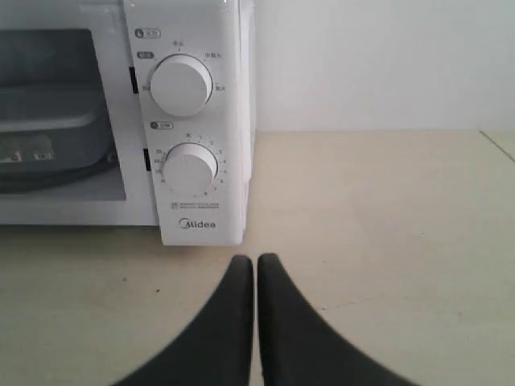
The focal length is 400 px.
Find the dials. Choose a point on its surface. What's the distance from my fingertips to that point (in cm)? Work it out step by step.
Where the fingertips would meet: at (261, 287), depth ≈ 12.0 cm
Dials: at (181, 84), depth ≈ 30.2 cm
Ahead = object depth − fingertip depth = 30.2 − 12.0 = 18.2 cm
Right of the fingertips ≈ -5.8 cm
Down from the fingertips ≈ -10.4 cm
Straight-line distance = √(ahead² + right² + down²) = √(18.2² + (-5.8)² + (-10.4)²) = 21.7 cm
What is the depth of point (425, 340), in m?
0.33
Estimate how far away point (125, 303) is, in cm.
36.8
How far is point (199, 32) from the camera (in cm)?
29.6
